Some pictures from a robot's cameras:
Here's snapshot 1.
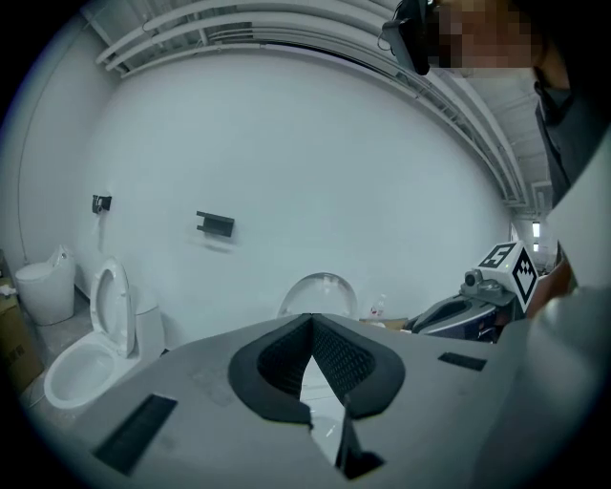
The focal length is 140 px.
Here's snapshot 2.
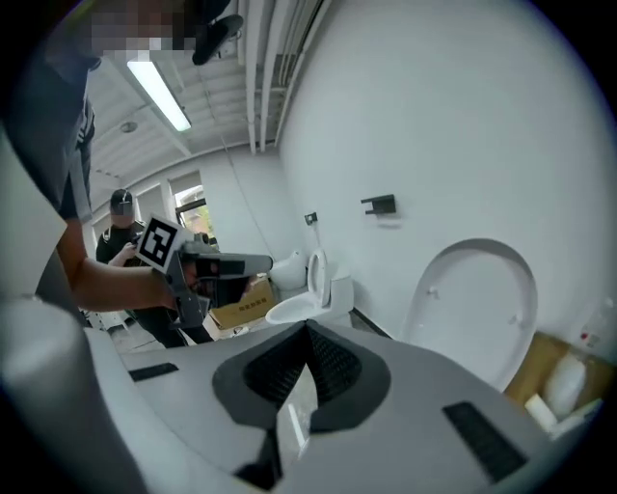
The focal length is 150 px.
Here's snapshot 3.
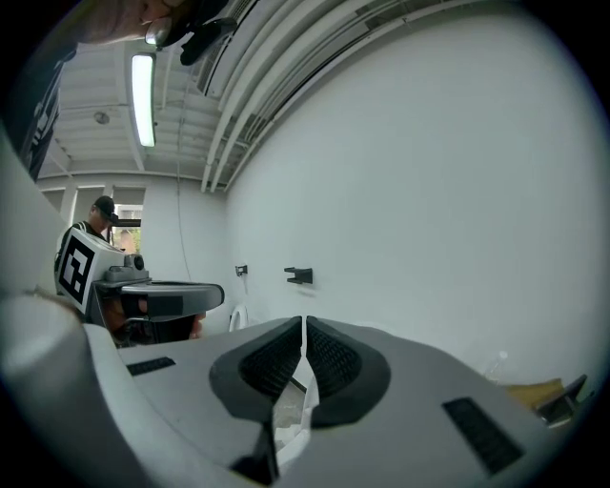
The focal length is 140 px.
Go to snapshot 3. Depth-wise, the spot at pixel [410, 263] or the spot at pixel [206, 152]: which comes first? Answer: the spot at pixel [410, 263]
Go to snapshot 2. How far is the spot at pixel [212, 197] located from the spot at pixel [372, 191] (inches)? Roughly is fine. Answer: 100 inches
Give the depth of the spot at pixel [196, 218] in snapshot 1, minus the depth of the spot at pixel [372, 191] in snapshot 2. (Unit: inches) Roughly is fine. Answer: -6 inches
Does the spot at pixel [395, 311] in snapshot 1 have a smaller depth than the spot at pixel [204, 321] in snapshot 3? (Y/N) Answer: Y
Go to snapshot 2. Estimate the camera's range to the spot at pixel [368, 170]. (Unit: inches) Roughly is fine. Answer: 30 inches
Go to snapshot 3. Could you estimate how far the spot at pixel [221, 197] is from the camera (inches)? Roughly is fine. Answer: 94 inches
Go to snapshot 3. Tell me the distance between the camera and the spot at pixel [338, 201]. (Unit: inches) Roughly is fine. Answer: 28 inches
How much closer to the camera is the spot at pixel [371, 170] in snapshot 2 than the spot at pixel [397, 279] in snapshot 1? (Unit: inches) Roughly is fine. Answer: 6 inches
